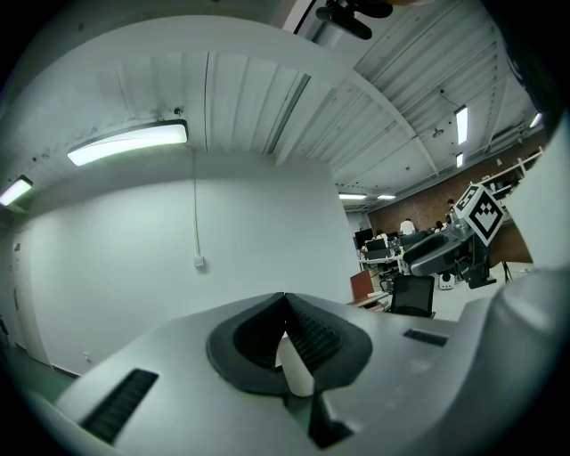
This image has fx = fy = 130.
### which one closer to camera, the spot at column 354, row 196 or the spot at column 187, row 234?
the spot at column 187, row 234

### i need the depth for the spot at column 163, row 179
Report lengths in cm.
103.5cm

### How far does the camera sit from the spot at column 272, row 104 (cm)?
102.2cm

